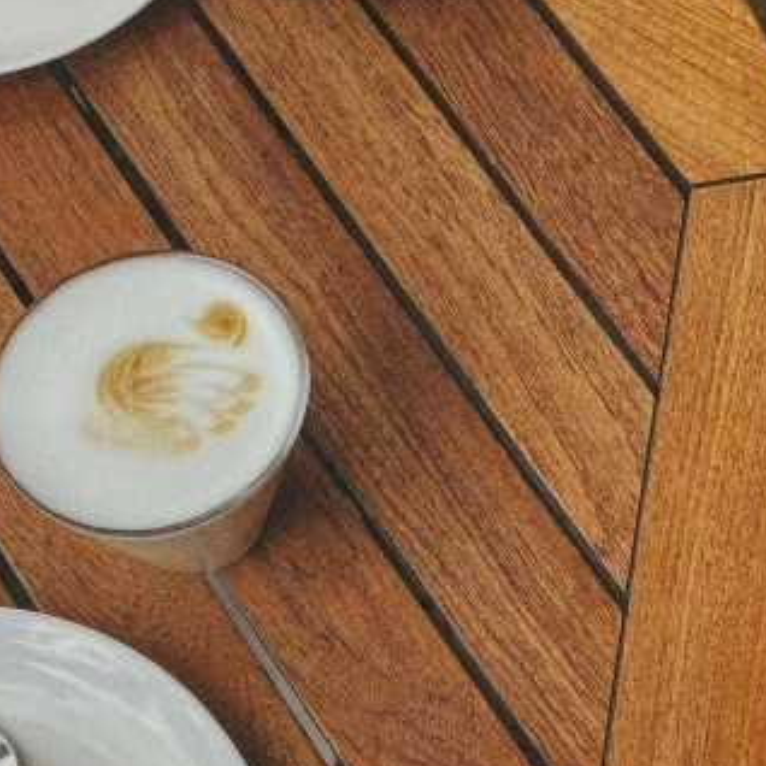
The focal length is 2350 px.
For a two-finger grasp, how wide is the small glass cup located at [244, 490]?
8.8 centimeters
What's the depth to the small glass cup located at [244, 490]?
67.4 centimeters
